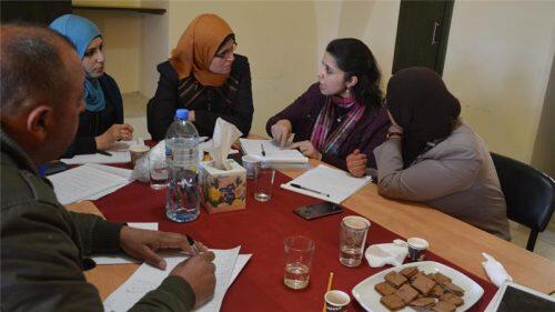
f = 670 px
Depth-wise, of the plastic water bottle and the handwritten note @ (158, 275), the nearer is the handwritten note.
At full length, the open notebook @ (326, 183) measures close to 0.25 metres.
The width of the tissue box is 0.13 metres.
